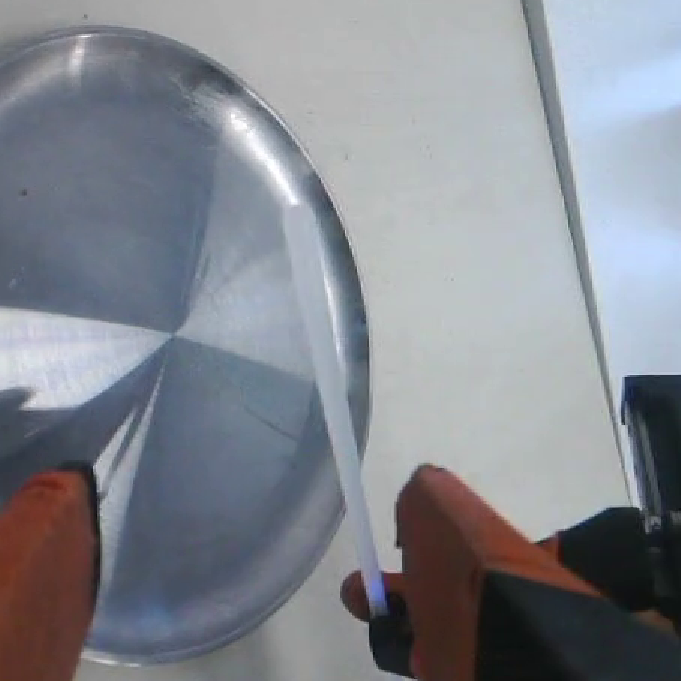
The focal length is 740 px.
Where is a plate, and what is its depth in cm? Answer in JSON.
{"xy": [83, 299], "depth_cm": 29.3}
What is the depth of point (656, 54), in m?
0.96
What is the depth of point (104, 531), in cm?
28.4
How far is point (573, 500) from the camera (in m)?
0.61
